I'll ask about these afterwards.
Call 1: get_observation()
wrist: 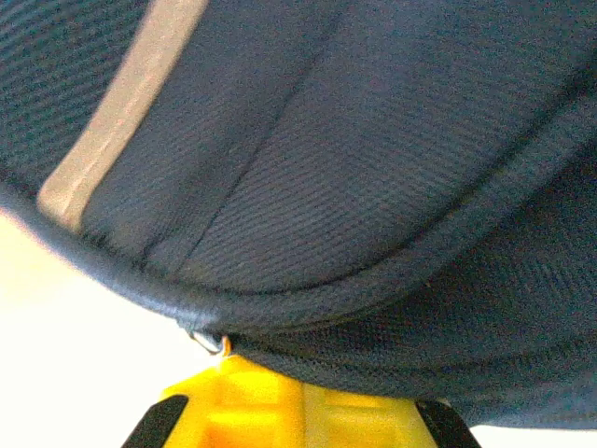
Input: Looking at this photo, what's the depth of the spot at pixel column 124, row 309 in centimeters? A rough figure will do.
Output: 22 cm.
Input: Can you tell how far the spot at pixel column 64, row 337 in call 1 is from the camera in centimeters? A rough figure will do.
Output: 24 cm.
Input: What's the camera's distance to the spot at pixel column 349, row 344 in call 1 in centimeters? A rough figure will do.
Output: 8 cm.
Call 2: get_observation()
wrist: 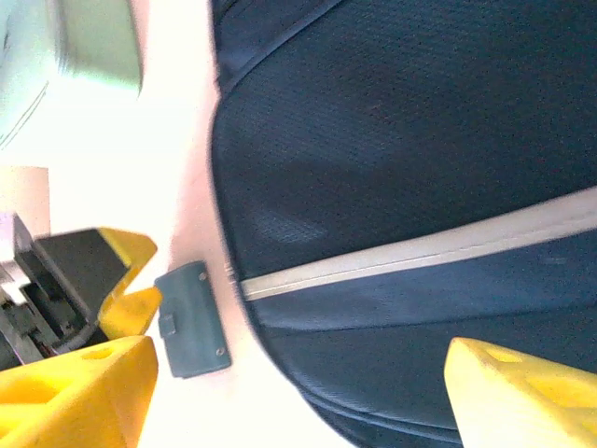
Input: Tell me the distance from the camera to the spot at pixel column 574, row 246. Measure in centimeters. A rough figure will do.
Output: 9 cm.
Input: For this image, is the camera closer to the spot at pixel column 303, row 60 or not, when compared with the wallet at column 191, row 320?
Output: Yes.
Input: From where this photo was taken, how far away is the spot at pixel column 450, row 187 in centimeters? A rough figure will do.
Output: 12 cm.
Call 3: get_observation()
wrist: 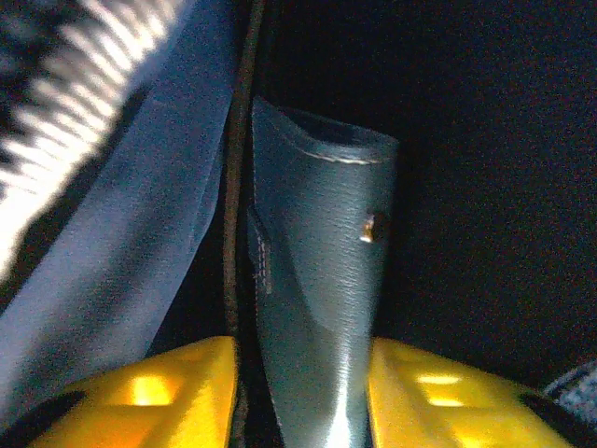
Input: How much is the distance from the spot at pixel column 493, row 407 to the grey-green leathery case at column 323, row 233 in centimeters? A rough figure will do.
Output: 4 cm.
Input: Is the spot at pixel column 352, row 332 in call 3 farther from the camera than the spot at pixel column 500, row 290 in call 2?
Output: No.
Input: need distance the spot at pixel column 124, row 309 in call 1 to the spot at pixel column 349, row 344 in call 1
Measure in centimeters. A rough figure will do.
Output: 19 cm.
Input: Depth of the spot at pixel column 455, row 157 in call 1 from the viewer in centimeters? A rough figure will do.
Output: 8 cm.
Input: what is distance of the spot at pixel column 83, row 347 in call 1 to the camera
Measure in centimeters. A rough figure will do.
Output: 23 cm.
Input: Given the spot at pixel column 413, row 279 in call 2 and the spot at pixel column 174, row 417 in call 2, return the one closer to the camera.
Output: The spot at pixel column 413, row 279 in call 2.
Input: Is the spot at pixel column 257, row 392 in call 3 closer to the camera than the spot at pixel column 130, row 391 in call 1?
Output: Yes.
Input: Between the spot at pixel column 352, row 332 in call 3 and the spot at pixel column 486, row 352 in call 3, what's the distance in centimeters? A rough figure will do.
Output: 3 cm.
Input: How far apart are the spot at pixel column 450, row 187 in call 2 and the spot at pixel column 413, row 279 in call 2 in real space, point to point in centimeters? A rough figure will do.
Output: 3 cm.
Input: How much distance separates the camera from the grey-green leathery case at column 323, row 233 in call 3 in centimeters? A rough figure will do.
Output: 7 cm.
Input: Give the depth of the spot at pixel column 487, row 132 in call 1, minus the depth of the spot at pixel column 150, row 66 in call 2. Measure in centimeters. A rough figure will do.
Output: -33 cm.
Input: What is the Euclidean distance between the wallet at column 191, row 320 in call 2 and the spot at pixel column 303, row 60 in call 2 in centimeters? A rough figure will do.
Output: 28 cm.
